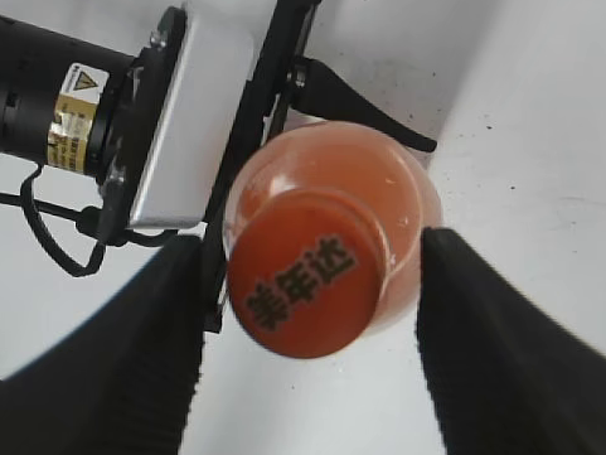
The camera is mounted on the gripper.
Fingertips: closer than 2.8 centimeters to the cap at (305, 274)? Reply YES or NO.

YES

